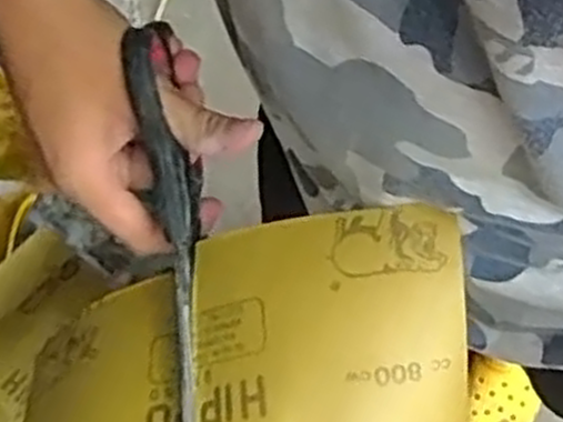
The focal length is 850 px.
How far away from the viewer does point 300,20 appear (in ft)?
0.995

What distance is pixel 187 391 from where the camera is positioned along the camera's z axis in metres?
0.354

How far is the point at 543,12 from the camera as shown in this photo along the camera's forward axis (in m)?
0.207

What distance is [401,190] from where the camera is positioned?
340 millimetres

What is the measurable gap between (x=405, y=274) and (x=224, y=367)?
81 millimetres

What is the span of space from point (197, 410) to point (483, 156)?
0.498 feet

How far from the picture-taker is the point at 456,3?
0.252 meters

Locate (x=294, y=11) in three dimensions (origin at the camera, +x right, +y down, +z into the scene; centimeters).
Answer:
(0.6, -6.9, 30.3)

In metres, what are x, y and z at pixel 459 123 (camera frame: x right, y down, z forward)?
(0.061, -0.030, 0.287)

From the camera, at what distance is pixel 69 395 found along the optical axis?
0.388 meters

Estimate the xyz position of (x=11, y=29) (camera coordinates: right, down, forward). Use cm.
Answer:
(-10.5, -7.3, 37.6)

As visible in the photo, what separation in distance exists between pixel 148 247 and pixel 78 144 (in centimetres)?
5.4

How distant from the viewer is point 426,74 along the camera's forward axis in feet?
0.913

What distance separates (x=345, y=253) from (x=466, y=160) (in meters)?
0.072

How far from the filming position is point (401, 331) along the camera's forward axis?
342 millimetres

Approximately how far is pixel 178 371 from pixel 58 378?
6.7 centimetres

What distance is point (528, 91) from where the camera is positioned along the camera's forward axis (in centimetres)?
24.3
